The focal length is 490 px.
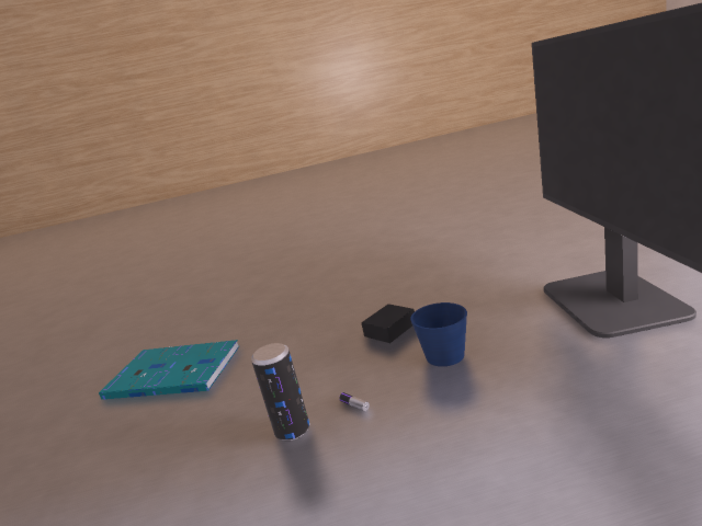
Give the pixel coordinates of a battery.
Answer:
[353,401]

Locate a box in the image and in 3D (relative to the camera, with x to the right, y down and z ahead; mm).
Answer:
(387, 323), at (68, 112, 909)

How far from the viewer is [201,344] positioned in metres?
1.03

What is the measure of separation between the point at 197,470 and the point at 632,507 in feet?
1.74

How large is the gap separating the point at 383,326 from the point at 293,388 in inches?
10.51

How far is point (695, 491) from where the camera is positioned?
50.0 cm

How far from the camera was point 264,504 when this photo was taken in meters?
0.60

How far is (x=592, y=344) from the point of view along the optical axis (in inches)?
30.39

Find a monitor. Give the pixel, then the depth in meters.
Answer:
(625,158), 0.737 meters

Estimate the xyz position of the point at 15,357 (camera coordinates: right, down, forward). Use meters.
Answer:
(-0.819, 0.232, 1.209)

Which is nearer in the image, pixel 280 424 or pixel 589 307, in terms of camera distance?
pixel 280 424

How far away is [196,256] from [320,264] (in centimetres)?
57.8

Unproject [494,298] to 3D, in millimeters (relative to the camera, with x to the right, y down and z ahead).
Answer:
(285, 71, 985)

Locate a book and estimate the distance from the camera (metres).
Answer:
(171,370), 0.944 metres

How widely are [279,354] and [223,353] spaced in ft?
1.12

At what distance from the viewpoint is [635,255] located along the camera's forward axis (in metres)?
0.82

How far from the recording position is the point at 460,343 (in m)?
0.79

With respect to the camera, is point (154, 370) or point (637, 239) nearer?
point (637, 239)

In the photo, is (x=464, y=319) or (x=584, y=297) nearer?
(x=464, y=319)

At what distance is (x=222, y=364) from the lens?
0.94 meters

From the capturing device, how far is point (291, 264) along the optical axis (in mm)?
1449
